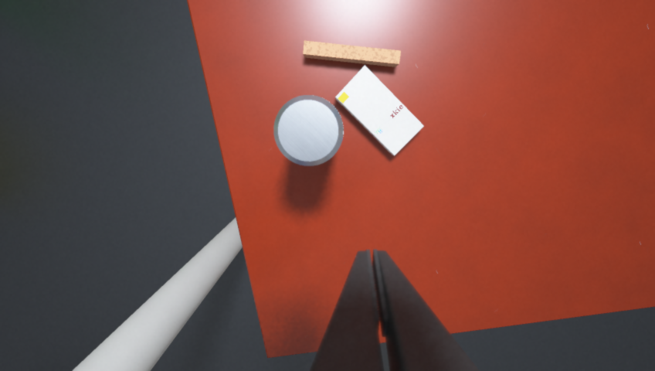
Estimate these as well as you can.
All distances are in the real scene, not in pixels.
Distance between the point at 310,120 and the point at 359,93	12.9 cm
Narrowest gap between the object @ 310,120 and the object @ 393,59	5.2 cm
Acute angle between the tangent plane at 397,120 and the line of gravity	90°
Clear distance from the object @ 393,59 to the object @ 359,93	0.5 cm
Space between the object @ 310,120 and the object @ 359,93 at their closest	1.4 cm
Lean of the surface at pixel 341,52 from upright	90°
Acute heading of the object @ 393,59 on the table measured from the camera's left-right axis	6°
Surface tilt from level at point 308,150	0°
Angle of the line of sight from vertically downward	11°
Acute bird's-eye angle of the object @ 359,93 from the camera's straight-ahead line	50°
